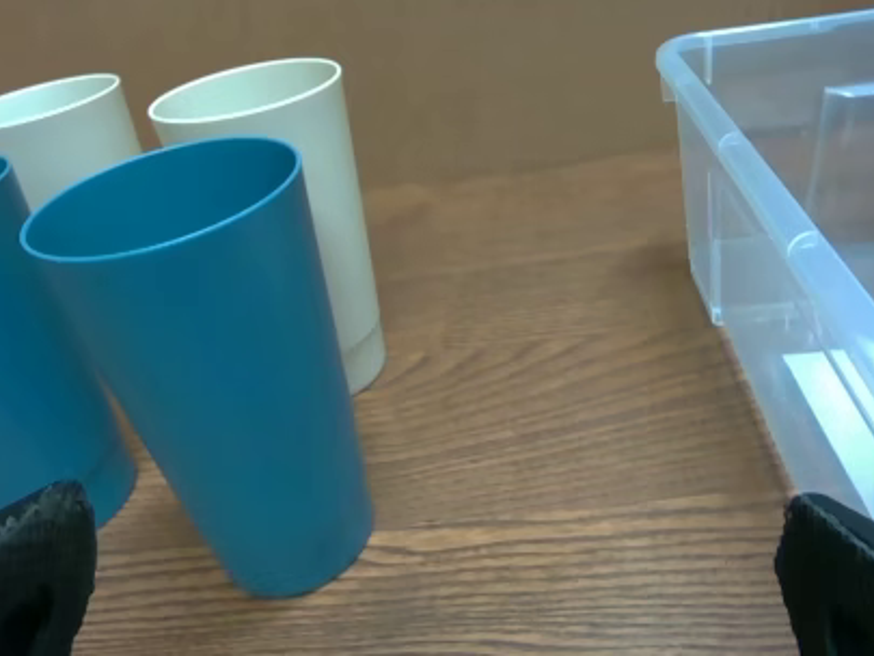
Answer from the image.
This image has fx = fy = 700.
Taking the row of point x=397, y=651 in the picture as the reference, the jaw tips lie above it.
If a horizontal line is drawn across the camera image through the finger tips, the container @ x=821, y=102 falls above it.
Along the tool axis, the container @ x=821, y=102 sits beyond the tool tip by 315 mm.
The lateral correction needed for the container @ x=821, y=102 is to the right.
